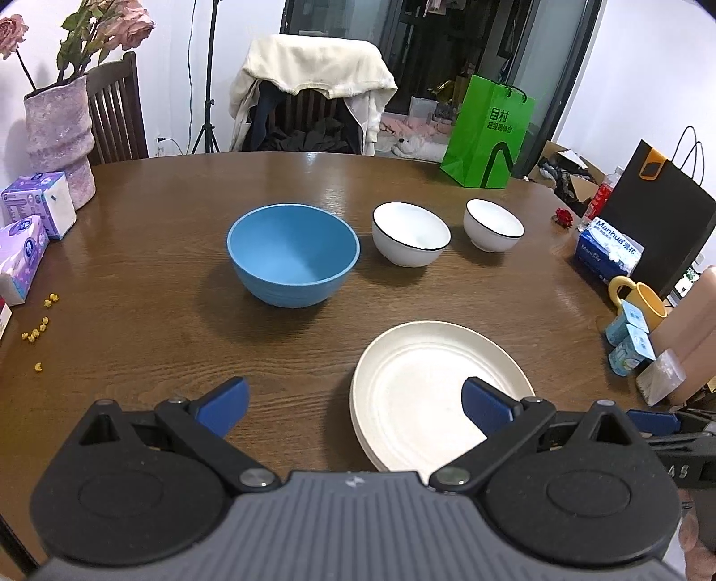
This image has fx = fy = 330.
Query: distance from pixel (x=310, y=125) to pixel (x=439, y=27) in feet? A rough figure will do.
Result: About 10ft.
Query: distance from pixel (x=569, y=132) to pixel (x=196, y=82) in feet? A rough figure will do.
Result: About 10ft.
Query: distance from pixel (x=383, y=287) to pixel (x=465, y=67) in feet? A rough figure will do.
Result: About 14ft.
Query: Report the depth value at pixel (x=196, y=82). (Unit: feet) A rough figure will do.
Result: About 4ft.
